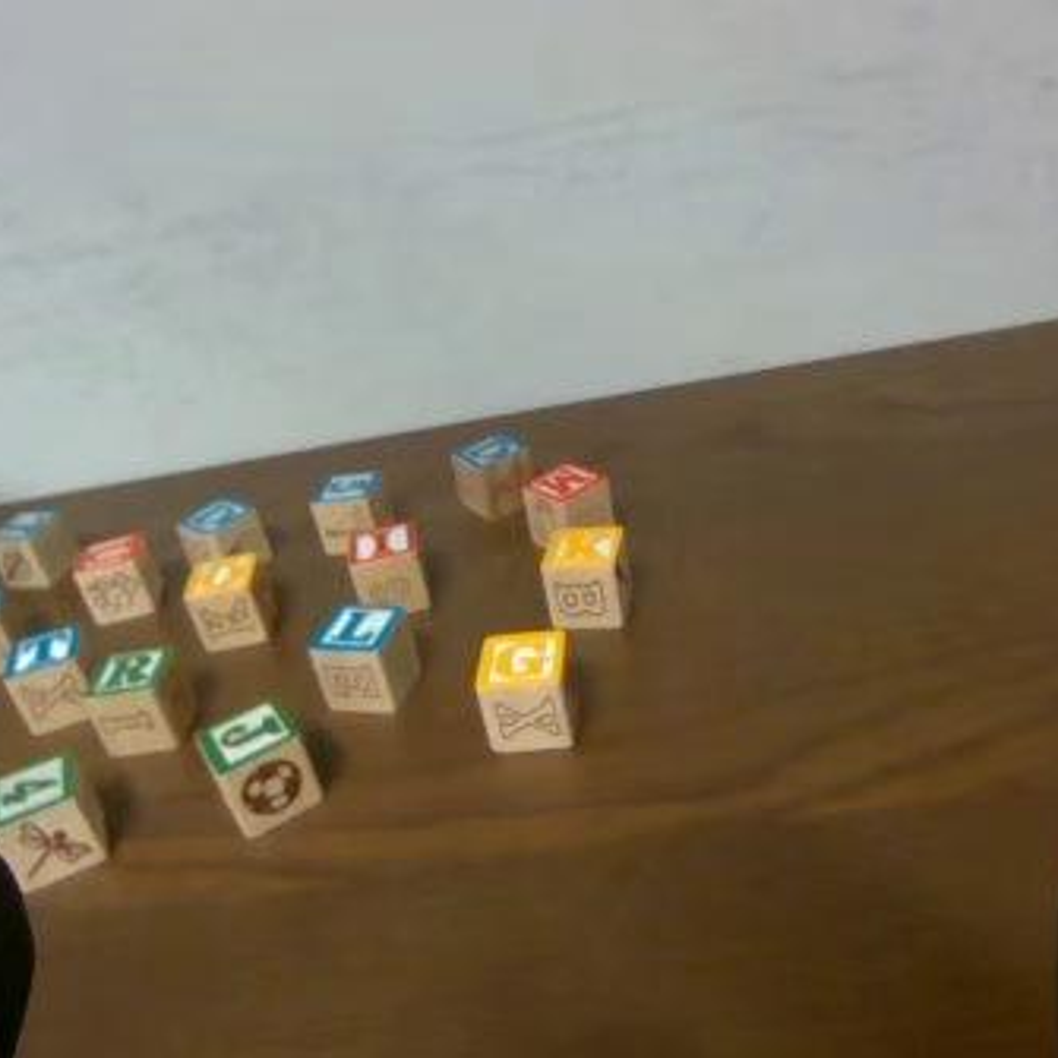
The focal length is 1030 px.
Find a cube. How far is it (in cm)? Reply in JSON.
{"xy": [257, 759], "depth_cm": 34.1}
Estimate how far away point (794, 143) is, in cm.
54.6
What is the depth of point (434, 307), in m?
0.59
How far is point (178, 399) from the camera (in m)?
0.62
